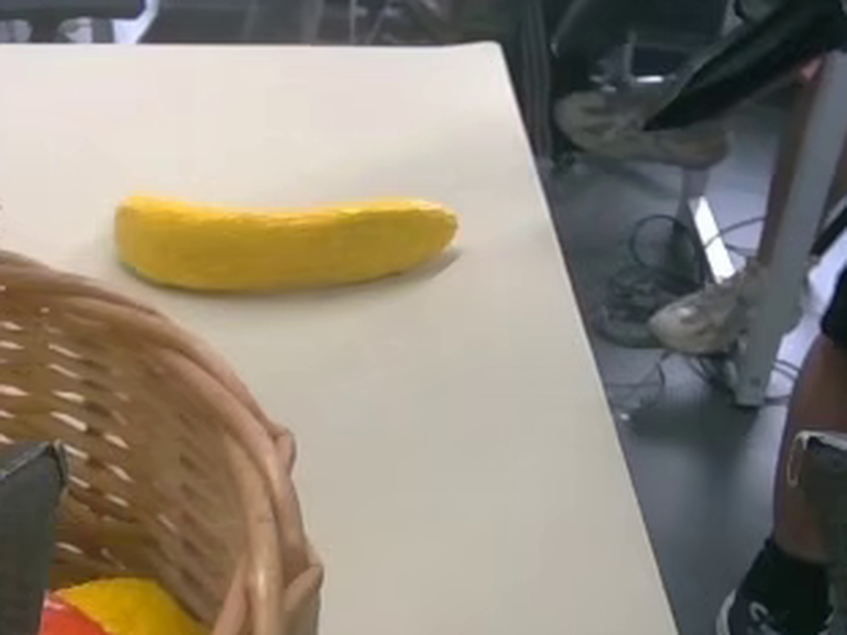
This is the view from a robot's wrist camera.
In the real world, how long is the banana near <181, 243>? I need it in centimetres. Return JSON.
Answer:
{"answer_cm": 13.6}
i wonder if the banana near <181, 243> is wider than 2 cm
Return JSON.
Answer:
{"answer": true}
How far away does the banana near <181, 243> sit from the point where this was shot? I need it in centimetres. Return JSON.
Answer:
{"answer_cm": 43.6}
